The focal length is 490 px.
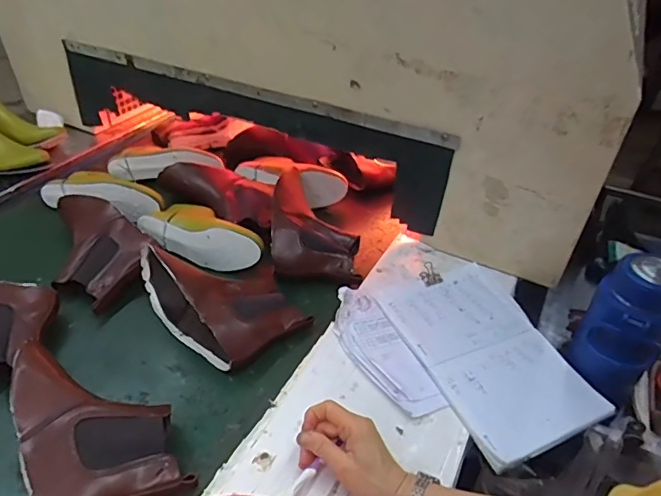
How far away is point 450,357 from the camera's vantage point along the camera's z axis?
0.70 m

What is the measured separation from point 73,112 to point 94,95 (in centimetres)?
9.7

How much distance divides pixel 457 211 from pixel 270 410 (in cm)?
45.9

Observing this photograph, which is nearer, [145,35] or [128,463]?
[128,463]

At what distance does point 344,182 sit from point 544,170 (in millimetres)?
412

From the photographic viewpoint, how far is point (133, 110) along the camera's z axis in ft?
4.33

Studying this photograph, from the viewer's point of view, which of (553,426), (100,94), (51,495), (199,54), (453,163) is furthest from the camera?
(100,94)

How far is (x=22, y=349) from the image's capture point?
62.8 cm

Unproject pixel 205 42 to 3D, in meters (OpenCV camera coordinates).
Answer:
(-0.236, -0.388, 0.924)

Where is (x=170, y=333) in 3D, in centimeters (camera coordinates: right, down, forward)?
(-24.9, 13.4, 76.5)

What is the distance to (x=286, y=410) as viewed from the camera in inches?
24.74

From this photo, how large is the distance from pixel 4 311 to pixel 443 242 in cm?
71.0

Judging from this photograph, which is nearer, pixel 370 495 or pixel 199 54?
pixel 370 495

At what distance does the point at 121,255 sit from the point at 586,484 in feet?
2.62

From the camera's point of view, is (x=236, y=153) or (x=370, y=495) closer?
(x=370, y=495)

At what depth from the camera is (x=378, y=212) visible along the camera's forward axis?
1.06 m

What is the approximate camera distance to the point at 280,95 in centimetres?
89.0

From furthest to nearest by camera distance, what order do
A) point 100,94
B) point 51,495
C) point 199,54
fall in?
point 100,94 > point 199,54 > point 51,495

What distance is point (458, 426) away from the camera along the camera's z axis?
629 mm

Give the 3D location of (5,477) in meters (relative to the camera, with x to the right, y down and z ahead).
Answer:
(-0.386, 0.273, 0.582)

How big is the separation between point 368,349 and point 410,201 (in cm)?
30.0

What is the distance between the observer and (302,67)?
856mm

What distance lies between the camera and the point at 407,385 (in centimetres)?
66.7
